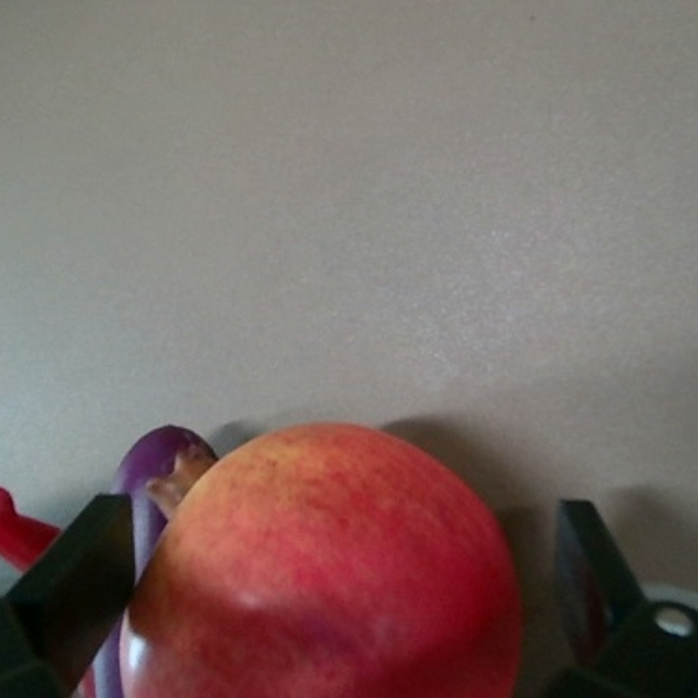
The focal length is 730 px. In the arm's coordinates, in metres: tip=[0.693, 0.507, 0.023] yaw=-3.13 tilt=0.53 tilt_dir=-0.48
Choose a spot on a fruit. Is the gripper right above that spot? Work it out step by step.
Fruit: pixel (330, 567)
Where the gripper would land: (351, 515)
Gap right in the image ≈ 0.018 m, after correcting for the viewing angle (in raw pixels, the point is left of the landing spot)
Gap up in the image ≈ 0.001 m
Image right, in the arm's axes = (cos(yaw), sin(yaw)) = (cos(-3.13), sin(-3.13)) = (-1.000, -0.012)
Image up, in the arm's axes = (-sin(yaw), cos(yaw)) = (0.012, -1.000)
Move = gap right × image right + gap up × image up = 0.018 × (-1.000, -0.012) + 0.001 × (0.012, -1.000) = (-0.018, -0.001) m
Goal = tip + move = (0.693, 0.507) + (-0.018, -0.001) = (0.675, 0.506) m
Distance to move = √((-0.018)² + (-0.001)²) = 0.018 m
Lined up (within 0.02 m)? 0.018 < 0.02, so yes
